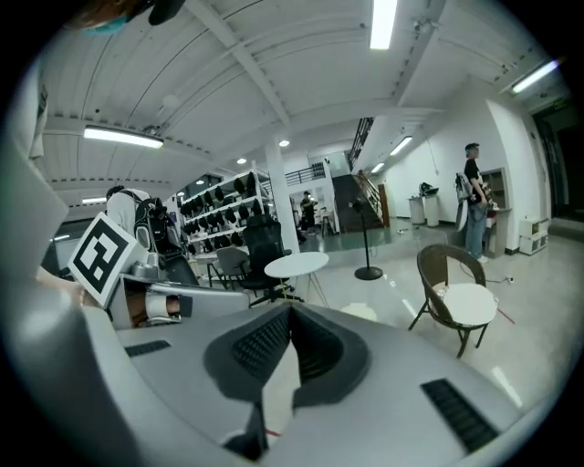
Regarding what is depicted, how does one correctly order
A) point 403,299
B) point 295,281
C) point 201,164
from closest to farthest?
point 403,299 < point 295,281 < point 201,164

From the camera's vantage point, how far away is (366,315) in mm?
642

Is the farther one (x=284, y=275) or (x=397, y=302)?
(x=397, y=302)

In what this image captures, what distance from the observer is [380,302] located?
3.983 ft

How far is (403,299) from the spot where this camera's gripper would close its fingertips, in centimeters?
166.0

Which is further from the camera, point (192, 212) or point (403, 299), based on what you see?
point (192, 212)

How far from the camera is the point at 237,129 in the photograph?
208.8 centimetres

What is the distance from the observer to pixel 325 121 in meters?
1.997

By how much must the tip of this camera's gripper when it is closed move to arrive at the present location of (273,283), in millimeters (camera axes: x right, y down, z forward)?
(-189, 428, 1198)

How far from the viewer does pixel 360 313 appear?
0.668 m

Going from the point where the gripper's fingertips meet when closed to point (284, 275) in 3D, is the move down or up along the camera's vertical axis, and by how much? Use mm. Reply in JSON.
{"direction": "down", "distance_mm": 197}

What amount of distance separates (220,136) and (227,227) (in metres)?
1.772

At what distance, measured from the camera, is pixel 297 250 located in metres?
2.454

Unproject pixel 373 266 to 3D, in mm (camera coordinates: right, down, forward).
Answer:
(1257, 510, 1956)

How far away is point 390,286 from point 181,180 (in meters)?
4.991

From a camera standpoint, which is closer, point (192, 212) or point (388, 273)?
point (388, 273)

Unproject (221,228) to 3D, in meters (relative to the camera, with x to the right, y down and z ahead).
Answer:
(-1.294, -0.103, 2.316)

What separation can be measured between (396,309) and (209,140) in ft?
12.405

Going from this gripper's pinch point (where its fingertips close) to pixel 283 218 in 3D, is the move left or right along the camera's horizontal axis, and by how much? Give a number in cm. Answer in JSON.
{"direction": "left", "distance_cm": 16.5}

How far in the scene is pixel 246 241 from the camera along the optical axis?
172.1 cm

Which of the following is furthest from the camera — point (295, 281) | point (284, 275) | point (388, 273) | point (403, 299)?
point (295, 281)

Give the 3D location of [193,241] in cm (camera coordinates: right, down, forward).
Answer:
(-201.0, 14.2, 244.2)

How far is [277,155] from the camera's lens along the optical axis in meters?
2.272

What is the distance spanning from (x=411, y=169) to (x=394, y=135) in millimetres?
1076

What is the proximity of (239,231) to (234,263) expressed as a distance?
610 millimetres

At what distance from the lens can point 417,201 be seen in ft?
9.295

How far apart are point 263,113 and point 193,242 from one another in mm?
2770
